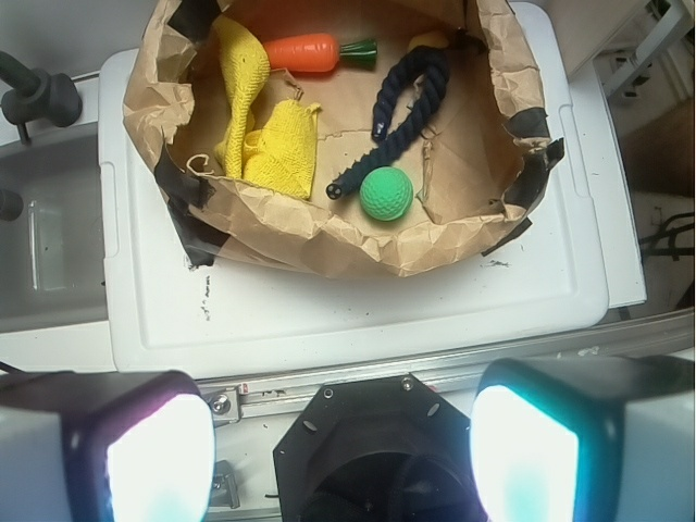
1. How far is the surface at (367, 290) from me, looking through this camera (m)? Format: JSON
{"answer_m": 0.288}
